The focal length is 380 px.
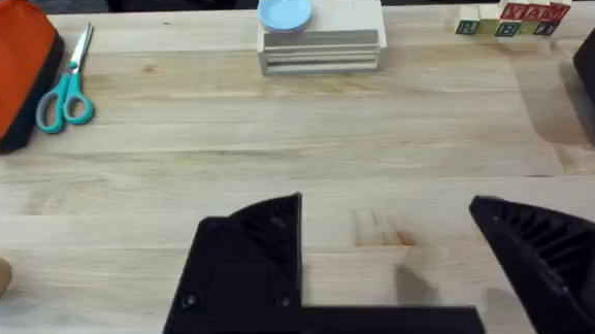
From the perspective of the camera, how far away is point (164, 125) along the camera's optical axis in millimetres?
552

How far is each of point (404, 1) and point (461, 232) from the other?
1649mm

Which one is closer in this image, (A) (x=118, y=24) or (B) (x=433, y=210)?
(B) (x=433, y=210)

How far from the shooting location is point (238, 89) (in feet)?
1.885

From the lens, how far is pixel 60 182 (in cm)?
51.9

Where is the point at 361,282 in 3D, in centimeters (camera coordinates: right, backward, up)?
(7.6, -44.3, -13.8)

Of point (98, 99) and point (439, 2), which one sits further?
point (439, 2)

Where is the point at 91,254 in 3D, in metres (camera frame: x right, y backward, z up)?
(-0.259, -0.473, -0.109)

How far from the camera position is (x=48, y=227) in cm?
49.1

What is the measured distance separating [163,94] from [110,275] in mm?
271

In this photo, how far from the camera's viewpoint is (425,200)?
0.484 meters

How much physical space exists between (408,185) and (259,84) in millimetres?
268

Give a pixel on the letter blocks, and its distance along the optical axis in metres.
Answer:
(513,13), 0.562 metres

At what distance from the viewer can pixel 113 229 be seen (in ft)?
1.595

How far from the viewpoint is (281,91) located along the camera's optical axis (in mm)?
569

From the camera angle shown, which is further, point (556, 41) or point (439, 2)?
point (439, 2)

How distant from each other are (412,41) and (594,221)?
0.354 metres

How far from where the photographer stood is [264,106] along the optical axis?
55.8cm
